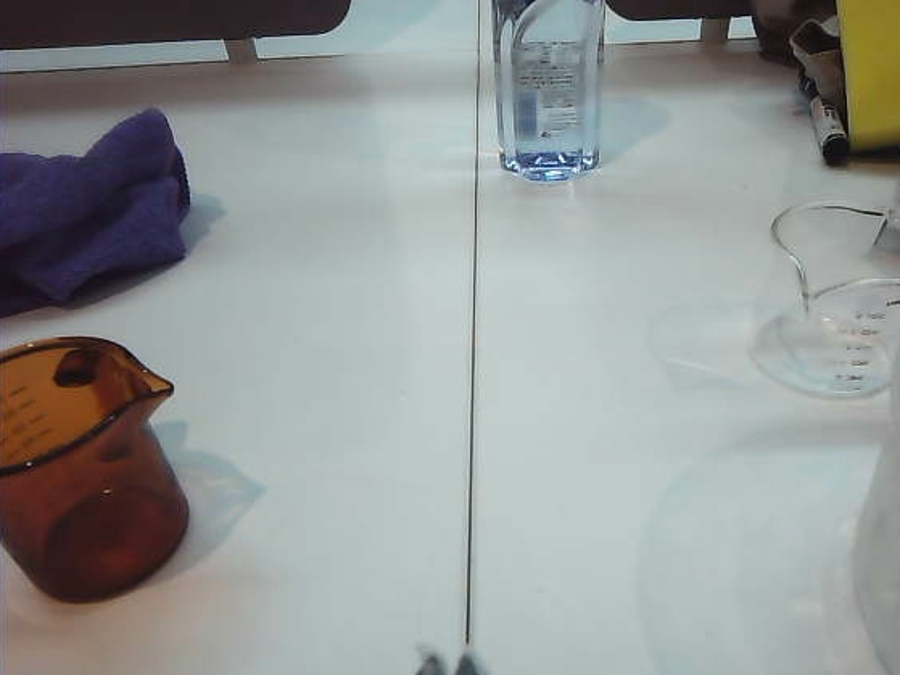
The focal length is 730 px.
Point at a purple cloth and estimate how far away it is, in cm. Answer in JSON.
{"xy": [84, 221], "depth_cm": 35.1}
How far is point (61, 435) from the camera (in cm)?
23.8
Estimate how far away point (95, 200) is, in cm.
34.8
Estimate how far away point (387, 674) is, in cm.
20.5
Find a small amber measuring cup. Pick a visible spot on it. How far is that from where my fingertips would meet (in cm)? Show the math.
Where the fingertips would meet: at (452, 669), depth ≈ 9.6 cm
Small amber measuring cup: at (90, 503), depth ≈ 20.7 cm
Ahead = object depth - fingertip depth = 20.7 - 9.6 = 11.1 cm
Right of the fingertips ≈ -11.2 cm
Down from the fingertips ≈ -0.4 cm
Total distance = √(ahead² + right² + down²) = √(11.1² + (-11.2)² + (-0.4)²) = 15.8 cm
